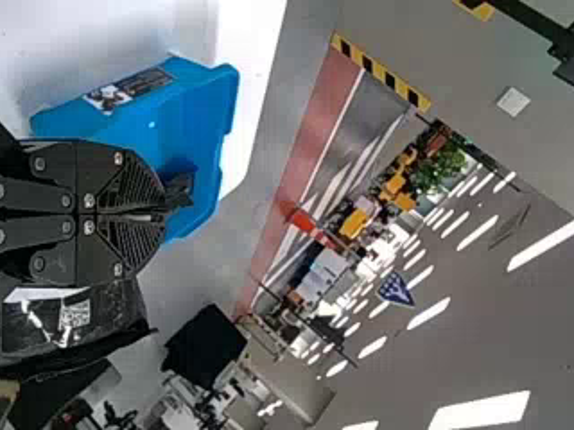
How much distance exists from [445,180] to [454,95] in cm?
800.3

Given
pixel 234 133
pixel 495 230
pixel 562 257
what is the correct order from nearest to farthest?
pixel 234 133, pixel 562 257, pixel 495 230

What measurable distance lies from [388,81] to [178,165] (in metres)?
2.205

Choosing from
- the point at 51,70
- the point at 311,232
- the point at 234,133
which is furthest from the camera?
the point at 311,232

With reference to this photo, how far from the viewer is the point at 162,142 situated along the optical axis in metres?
0.547

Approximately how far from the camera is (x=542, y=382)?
9.303 feet

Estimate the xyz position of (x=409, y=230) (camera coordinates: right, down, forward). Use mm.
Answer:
(3007, 373, 9489)

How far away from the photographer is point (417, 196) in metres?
9.806

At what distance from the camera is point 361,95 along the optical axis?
3.957 meters

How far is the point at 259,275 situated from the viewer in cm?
624.4

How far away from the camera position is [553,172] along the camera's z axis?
2158 millimetres

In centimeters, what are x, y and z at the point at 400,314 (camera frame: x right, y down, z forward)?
(202.9, 177.6, 690.2)

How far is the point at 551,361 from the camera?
9.592ft

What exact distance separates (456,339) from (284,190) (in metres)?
2.737

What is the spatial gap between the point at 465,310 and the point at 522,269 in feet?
2.997

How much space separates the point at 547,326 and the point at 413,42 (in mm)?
2681

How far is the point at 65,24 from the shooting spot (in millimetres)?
331

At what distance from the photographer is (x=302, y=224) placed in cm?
513.2

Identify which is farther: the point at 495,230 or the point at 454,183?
the point at 454,183

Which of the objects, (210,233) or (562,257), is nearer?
(210,233)

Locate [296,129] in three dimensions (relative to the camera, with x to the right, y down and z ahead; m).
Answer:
(0.084, -0.726, 3.301)

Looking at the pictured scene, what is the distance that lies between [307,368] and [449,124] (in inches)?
252.24

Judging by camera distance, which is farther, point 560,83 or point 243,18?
point 560,83
